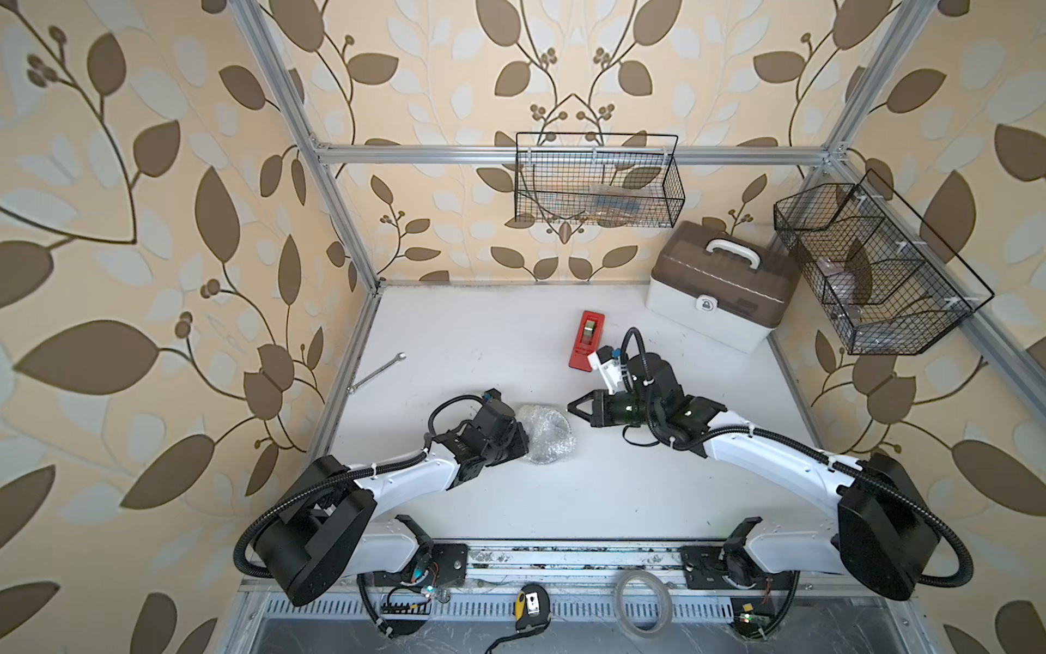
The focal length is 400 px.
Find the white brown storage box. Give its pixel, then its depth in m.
(732, 292), 0.927 m
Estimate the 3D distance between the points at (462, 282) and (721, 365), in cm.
78.4
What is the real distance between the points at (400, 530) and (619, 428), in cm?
40.0
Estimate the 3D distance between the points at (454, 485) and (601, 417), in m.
0.268
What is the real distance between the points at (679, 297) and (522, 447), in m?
0.549
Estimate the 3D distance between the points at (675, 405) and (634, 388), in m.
0.070
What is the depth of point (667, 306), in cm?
103.4
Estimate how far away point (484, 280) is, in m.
1.263
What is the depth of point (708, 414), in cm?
60.2
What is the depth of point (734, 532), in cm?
68.7
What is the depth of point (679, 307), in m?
1.022
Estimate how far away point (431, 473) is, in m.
0.565
